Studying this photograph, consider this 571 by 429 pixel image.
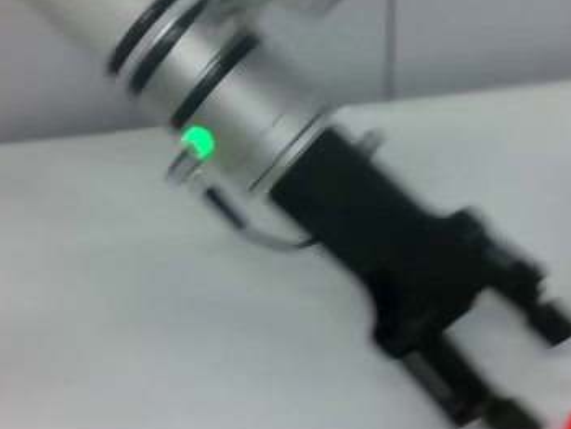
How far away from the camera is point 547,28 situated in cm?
70.3

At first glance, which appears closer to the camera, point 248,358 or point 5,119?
point 248,358

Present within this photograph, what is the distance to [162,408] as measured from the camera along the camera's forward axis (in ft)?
1.509

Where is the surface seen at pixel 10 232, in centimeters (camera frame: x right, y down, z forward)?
(-16.1, 1.1, 57.9)

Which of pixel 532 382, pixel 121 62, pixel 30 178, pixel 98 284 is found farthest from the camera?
pixel 30 178

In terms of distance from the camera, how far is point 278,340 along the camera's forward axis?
1.621 ft

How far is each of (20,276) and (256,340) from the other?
0.145 meters

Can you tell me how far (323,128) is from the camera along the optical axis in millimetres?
387

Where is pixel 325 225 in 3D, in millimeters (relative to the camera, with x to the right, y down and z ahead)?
(16, 5, 389)

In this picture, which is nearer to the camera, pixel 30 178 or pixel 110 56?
pixel 110 56

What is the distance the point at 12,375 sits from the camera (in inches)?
19.02

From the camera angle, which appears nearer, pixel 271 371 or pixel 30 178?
pixel 271 371

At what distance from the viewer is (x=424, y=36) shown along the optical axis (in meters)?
0.691

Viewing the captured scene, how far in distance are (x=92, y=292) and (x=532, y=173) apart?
272 mm

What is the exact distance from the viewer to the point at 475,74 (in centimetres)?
71.4

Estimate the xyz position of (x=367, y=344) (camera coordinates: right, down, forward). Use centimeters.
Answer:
(4.1, 6.5, 48.8)

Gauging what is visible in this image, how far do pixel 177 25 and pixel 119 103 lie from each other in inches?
12.36

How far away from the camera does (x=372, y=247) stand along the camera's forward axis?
38.8 centimetres

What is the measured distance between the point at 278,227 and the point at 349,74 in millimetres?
174

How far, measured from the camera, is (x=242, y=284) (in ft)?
1.739

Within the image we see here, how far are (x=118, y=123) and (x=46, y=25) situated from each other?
0.083 meters

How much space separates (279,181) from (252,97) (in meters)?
0.034

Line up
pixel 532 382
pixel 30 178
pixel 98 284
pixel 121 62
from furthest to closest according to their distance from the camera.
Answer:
pixel 30 178
pixel 98 284
pixel 532 382
pixel 121 62
